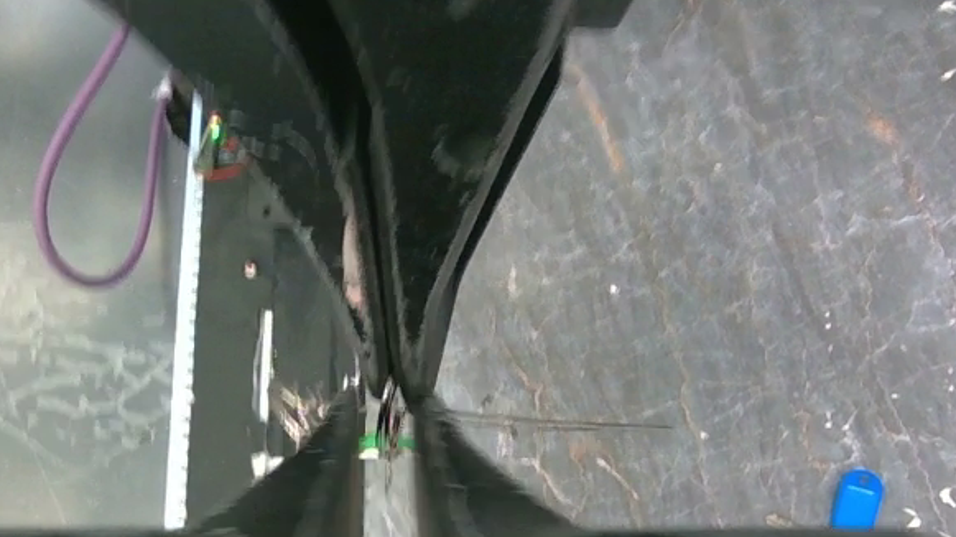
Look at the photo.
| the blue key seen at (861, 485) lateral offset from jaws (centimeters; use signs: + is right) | 27.7 |
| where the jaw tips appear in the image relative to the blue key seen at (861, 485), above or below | above |
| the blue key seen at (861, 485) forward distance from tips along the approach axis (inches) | 4.2 |
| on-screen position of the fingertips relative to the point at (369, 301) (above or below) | below |
